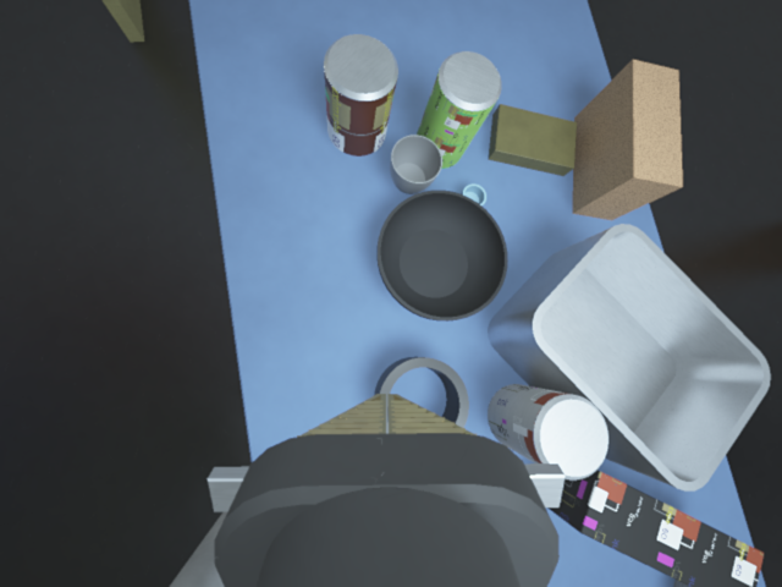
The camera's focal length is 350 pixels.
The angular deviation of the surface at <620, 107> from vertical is 0 degrees.
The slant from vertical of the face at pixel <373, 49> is 90 degrees.
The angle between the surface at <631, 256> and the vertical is 0 degrees.
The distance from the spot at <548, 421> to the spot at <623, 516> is 13.1 cm.
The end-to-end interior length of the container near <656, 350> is 21.4 cm.
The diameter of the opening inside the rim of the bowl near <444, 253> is 14.4 cm.
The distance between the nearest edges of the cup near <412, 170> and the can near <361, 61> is 2.5 cm.
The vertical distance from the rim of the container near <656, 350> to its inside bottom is 9.6 cm.
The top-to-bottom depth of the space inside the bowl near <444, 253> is 4.4 cm.
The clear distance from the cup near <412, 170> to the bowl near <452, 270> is 0.7 cm.
